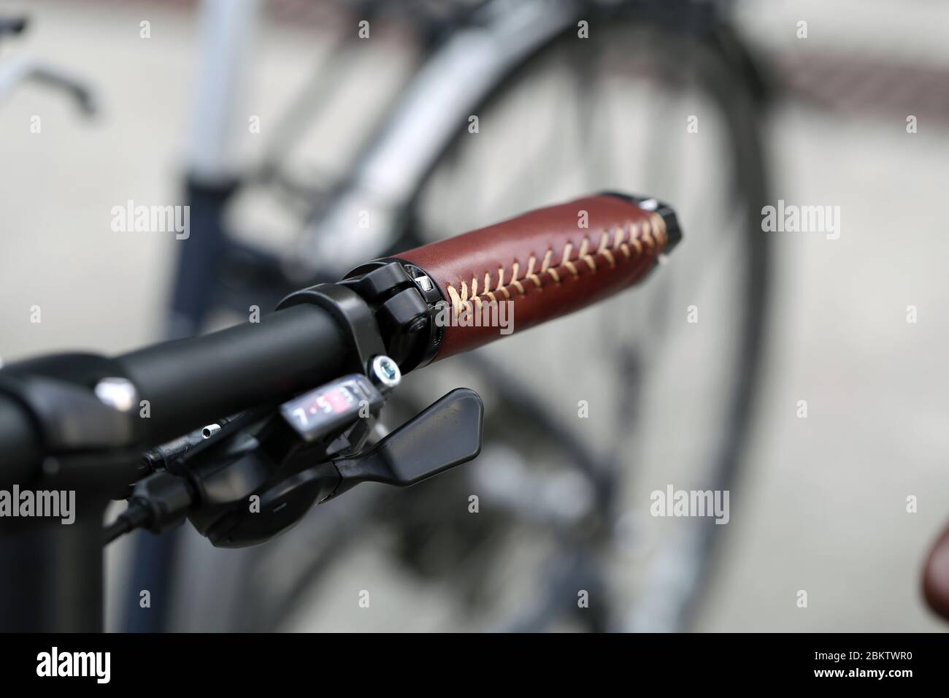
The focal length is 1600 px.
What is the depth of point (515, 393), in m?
1.361
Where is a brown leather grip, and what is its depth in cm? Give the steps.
Position in the image: (541, 265)
Opposite edges: (442, 296), (676, 227)
Size in pixels = sqrt((676 - 442)^2 + (296 - 227)^2) = 244 px
Physical size ≈ 9.3 cm
Depth = focal length * physical size / size in pixels = 1600 * 9.3 / 244 = 61.0 cm
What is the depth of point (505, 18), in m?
1.202
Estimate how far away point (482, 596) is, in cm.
157.6
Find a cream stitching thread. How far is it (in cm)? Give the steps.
Position in the image: (636, 240)
Opposite edges: (450, 299), (664, 227)
Size in pixels = sqrt((664 - 450)^2 + (299 - 227)^2) = 226 px
Physical size ≈ 9.0 cm
Depth = focal length * physical size / size in pixels = 1600 * 9.0 / 226 = 63.7 cm
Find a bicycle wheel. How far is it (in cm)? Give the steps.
Position in the image: (623, 343)
Opposite edges: (598, 628), (632, 20)
Size in pixels = sqrt((632 - 598)^2 + (628 - 20)^2) = 609 px
Physical size ≈ 62.2 cm
Depth = focal length * physical size / size in pixels = 1600 * 62.2 / 609 = 163.4 cm
